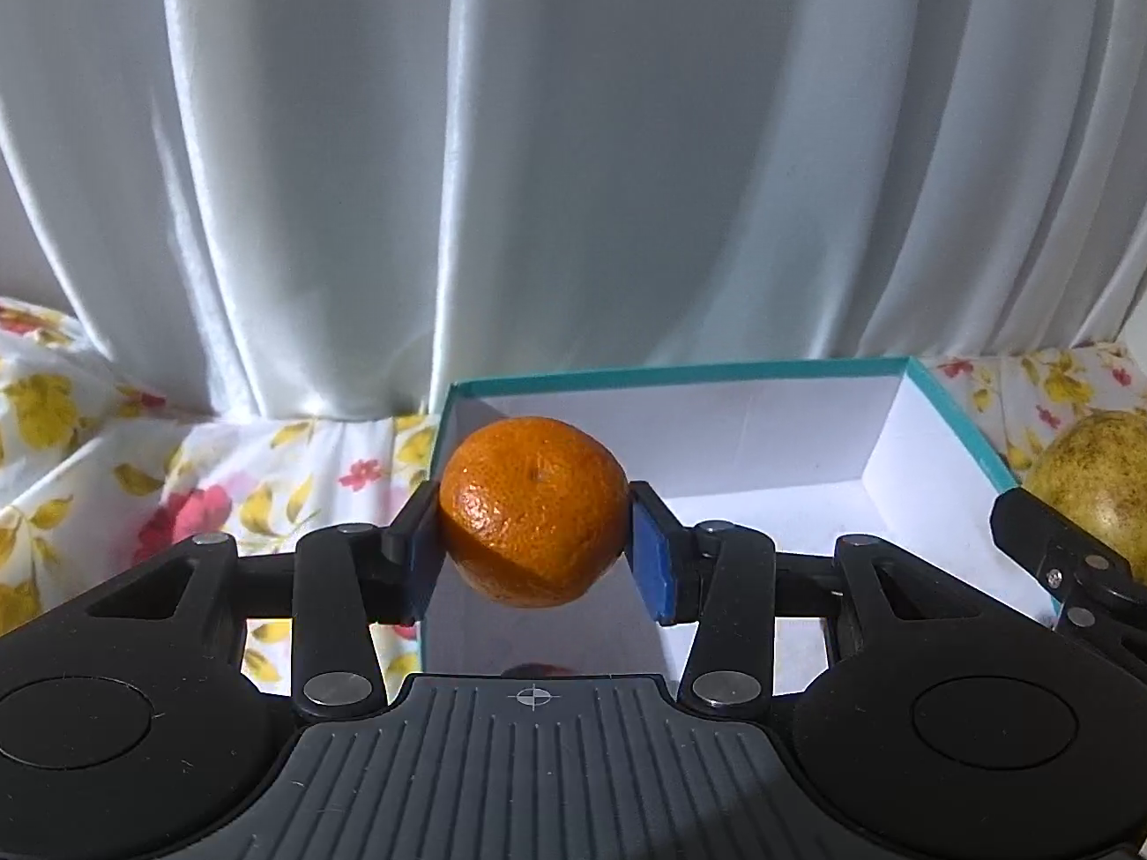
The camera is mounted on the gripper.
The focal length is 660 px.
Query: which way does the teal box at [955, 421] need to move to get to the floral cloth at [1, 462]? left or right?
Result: Left.
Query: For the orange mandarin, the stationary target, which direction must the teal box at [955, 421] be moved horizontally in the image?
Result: Left.
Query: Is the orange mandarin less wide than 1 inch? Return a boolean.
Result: False
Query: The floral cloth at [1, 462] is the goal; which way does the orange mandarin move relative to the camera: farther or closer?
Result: Farther.
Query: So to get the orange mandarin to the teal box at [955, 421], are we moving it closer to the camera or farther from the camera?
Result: Farther.
